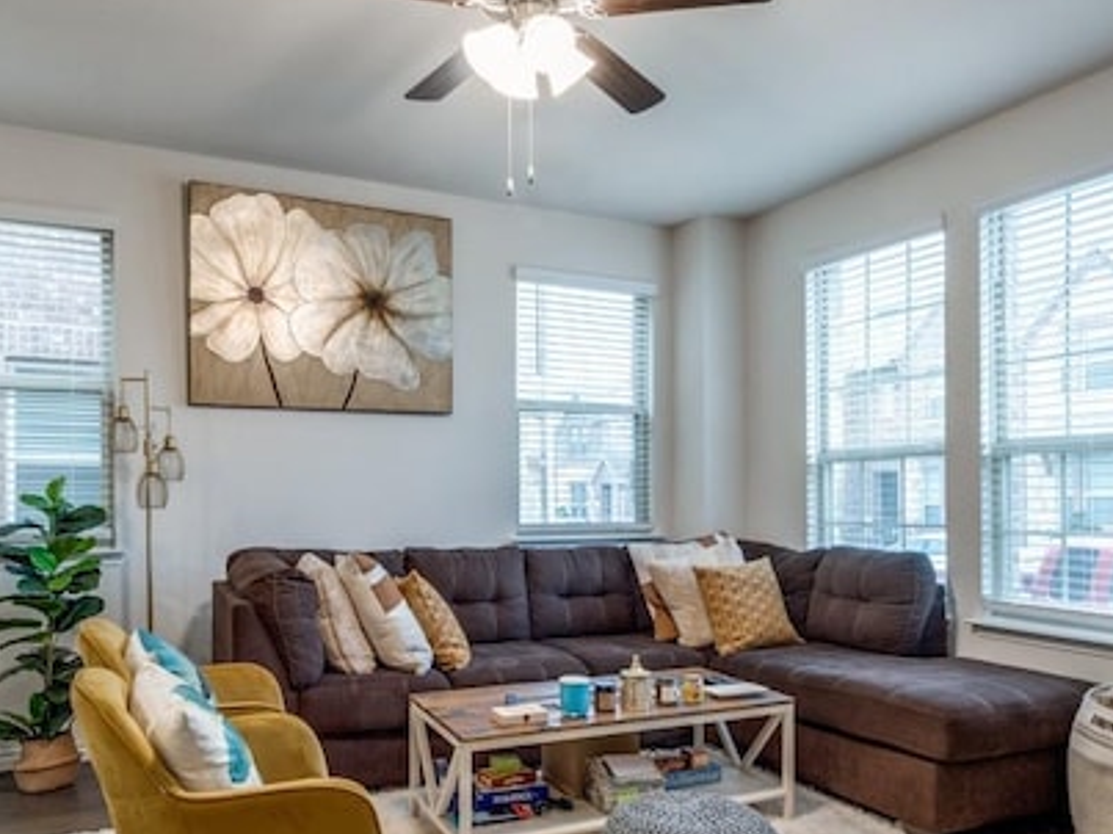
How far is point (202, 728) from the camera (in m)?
1.742
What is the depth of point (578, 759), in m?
3.181
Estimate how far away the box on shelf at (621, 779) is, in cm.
303.9
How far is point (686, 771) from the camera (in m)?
3.283
